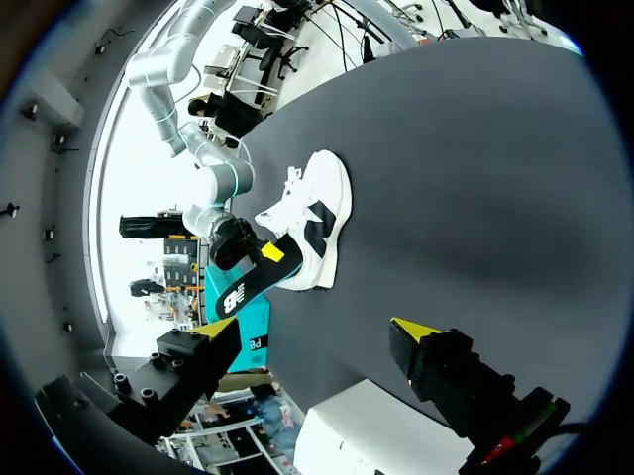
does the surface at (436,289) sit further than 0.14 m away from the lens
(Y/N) Y
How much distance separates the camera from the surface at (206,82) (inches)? Relative to the camera, the surface at (206,82) sits at a depth of 90.1 in.
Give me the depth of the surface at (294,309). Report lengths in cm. In this image, the depth of the surface at (294,309) is roughly 54.3 cm.
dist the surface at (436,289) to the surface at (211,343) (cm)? The distance from the surface at (436,289) to the surface at (211,343) is 28.8 cm.
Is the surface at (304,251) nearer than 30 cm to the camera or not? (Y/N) N
